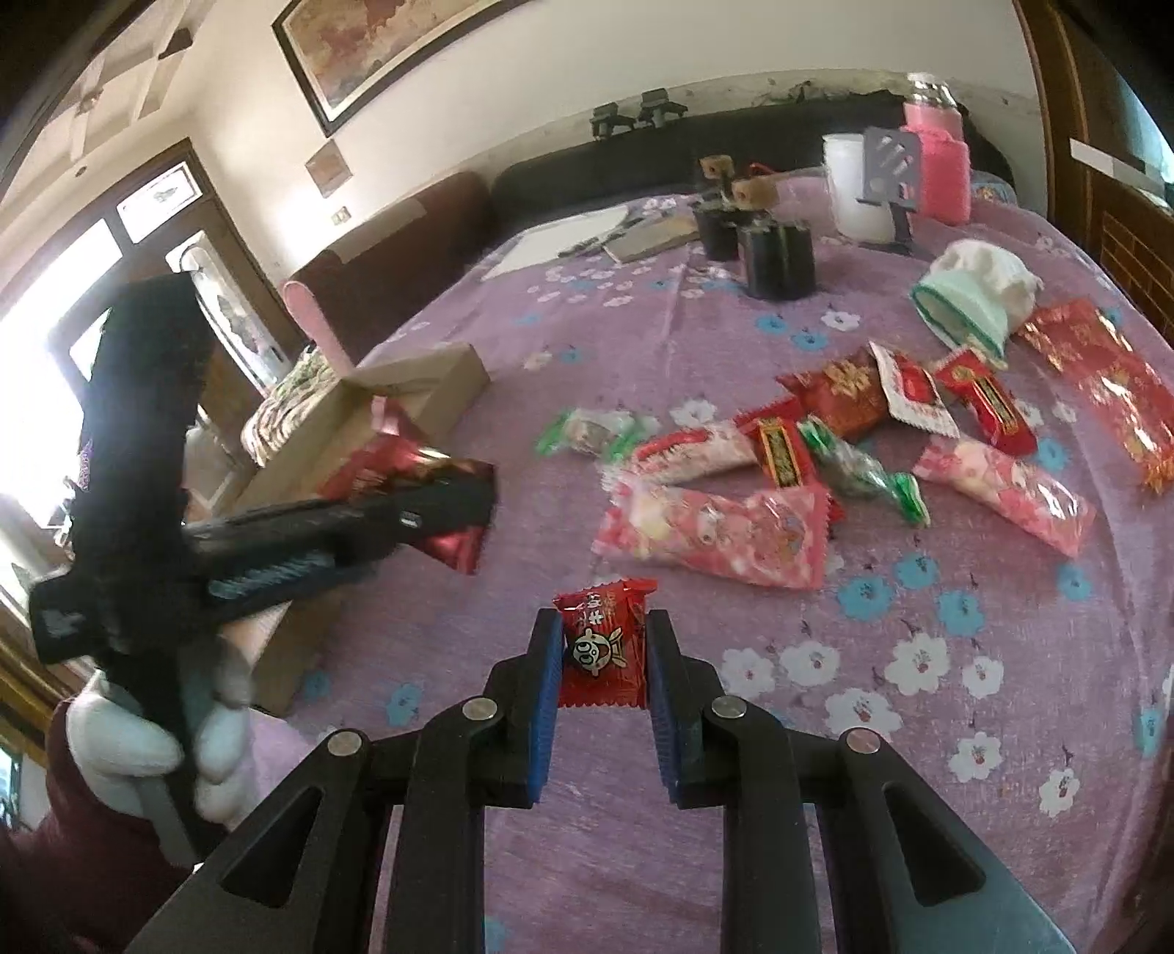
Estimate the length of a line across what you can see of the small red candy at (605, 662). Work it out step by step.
Physical span ≈ 3.4 cm
Edge pixels: (605, 583), (605, 707)
Span in the image = 707 - 583 = 124 px
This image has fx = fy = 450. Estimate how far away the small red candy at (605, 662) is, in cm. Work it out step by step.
Distance from the camera = focal length · physical span / span in the image = 450 · 3.4 / 124 = 12.3 cm
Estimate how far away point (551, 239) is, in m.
0.592
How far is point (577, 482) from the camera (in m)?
0.241
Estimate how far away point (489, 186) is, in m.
1.604
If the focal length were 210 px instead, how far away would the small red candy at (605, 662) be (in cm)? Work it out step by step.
Distance from the camera = focal length · physical span / span in the image = 210 · 3.4 / 124 = 5.8 cm
